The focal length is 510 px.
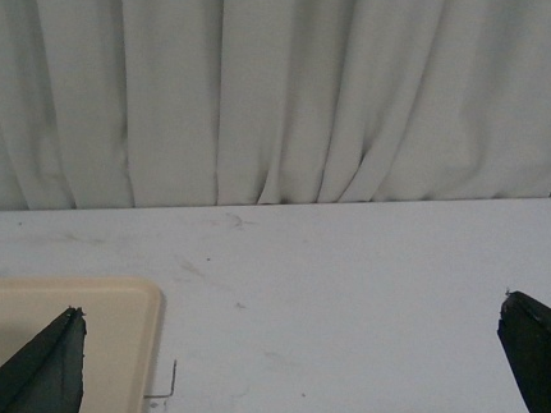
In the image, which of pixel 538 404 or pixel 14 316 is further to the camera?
pixel 14 316

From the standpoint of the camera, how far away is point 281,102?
0.528 metres

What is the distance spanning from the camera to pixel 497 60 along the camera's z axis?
553 mm

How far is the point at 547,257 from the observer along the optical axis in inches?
22.77

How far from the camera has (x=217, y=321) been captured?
1.537ft

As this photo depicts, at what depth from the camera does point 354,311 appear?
0.491 metres

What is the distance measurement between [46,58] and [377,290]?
1.329 feet

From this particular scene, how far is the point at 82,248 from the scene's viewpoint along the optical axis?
1.811ft

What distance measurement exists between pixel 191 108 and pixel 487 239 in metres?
0.367

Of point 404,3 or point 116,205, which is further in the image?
point 116,205

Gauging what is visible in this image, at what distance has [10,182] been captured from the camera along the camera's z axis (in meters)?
0.576

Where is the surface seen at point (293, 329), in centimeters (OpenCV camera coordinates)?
(1.5, 11.1, 46.6)

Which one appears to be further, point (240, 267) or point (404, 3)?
point (240, 267)

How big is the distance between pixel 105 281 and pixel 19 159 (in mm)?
180

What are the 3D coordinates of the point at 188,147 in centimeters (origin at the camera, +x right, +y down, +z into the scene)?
(-9.8, -6.6, 56.5)

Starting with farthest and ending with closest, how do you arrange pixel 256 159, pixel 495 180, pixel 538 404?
1. pixel 495 180
2. pixel 256 159
3. pixel 538 404

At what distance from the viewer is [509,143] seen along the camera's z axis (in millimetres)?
615

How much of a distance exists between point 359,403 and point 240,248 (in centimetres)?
22.1

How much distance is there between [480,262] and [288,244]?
206 millimetres

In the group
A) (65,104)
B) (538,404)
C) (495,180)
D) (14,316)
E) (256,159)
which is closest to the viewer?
(538,404)

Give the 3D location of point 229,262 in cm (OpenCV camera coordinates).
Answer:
(-5.0, 6.0, 54.5)

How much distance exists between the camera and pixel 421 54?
51.6 centimetres

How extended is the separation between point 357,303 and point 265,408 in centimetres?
15.2
